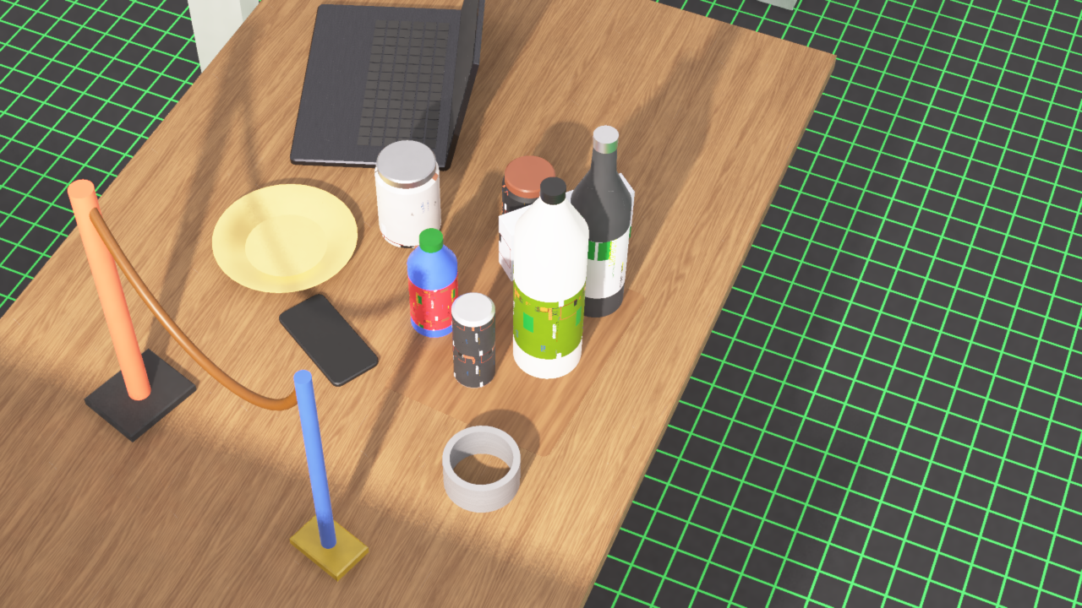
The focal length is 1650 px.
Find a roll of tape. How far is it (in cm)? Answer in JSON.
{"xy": [478, 445], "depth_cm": 200.4}
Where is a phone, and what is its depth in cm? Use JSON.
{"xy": [328, 340], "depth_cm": 211.3}
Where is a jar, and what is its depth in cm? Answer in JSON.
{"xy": [407, 192], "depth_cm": 213.4}
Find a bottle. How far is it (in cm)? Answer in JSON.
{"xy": [604, 225], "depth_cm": 201.4}
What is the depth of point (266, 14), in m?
2.514
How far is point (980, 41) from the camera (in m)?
3.613
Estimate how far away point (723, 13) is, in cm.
365.6
